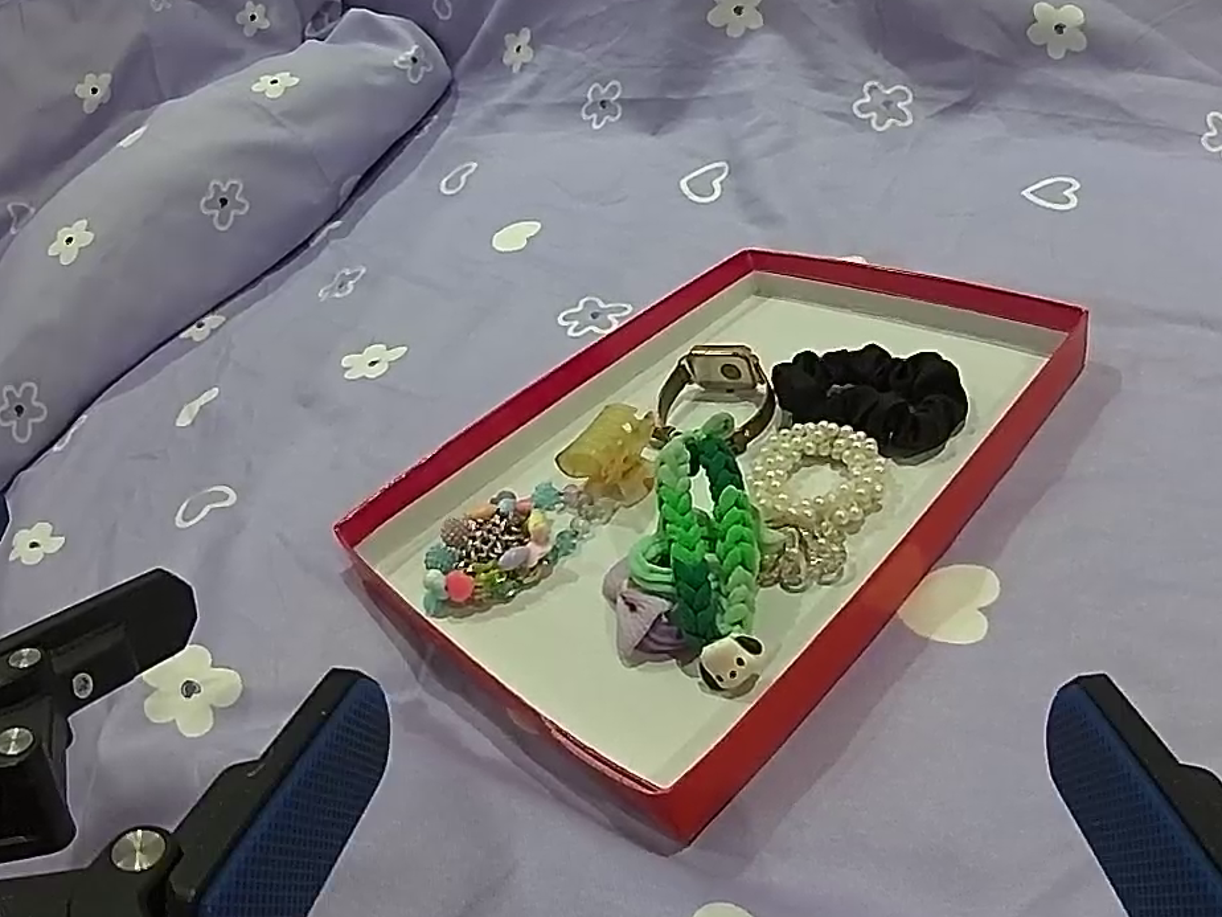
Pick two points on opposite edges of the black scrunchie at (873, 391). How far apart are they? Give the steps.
Real size ≈ 8.6 cm
Edge pixels: (771, 385), (968, 415)
Size in pixels = √((968 − 771)² + (415 − 385)²) = 199 px
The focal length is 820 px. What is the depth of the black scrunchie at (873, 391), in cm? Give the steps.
Depth = focal length × real size / size in pixels = 820 × 8.6 / 199 = 35.4 cm
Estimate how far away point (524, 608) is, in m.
0.303
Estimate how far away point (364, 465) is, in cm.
39.2
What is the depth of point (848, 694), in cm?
23.9
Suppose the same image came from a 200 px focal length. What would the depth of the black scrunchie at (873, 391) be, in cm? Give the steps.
Depth = focal length × real size / size in pixels = 200 × 8.6 / 199 = 8.6 cm
